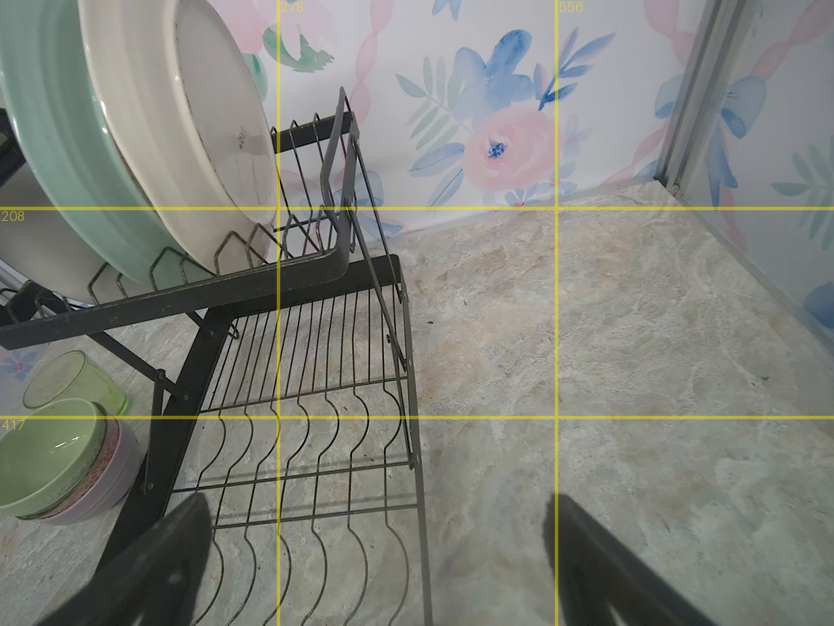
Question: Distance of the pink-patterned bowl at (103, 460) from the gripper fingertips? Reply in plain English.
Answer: The distance from the fingertips to the pink-patterned bowl at (103, 460) is 16 in.

